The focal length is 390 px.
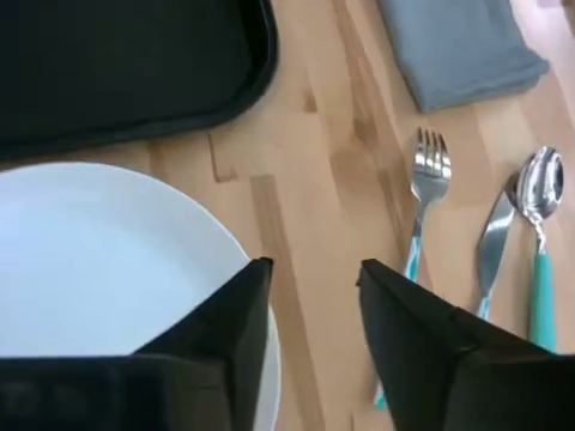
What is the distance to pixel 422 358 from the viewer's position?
70 millimetres

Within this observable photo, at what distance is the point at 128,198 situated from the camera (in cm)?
26.3

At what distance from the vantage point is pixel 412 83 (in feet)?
1.028

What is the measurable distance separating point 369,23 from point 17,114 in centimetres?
28.1

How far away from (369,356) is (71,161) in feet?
0.830

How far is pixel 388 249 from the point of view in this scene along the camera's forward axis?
0.294 m

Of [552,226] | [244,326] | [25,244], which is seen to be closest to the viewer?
[244,326]

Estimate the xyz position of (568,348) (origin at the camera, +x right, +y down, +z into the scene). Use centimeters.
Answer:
(21.5, 10.2, 29.6)

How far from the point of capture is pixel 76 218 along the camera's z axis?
0.266m

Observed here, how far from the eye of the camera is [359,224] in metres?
0.295

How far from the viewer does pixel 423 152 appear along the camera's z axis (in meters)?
0.306

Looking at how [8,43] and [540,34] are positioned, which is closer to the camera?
[8,43]

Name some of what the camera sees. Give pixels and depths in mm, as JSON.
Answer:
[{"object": "fork", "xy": [429, 180], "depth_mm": 303}, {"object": "teal-handled spoon", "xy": [538, 190], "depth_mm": 311}, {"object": "knife", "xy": [494, 240], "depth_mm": 304}]

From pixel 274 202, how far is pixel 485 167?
0.175 m

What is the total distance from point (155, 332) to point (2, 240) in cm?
11.8

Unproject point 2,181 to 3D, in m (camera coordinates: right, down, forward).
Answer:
(-0.183, -0.022, 0.247)

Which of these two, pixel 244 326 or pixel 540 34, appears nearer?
pixel 244 326

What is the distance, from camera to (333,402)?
0.886 feet
